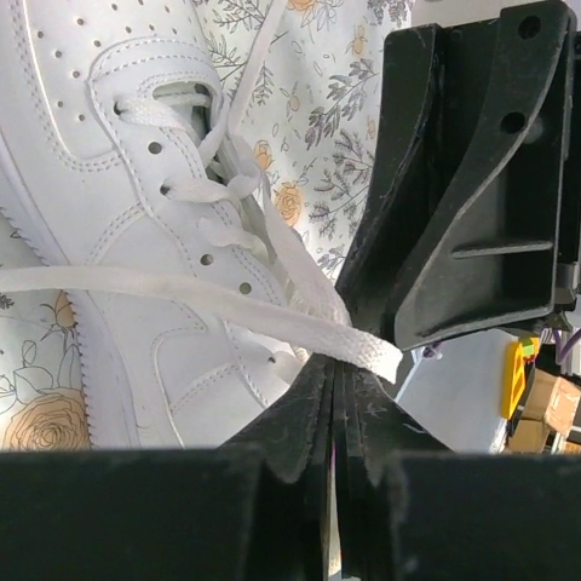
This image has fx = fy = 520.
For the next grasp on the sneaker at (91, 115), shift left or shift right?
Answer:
left
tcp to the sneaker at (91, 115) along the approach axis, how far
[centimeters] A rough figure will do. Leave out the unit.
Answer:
6
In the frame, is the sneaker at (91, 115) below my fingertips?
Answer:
no
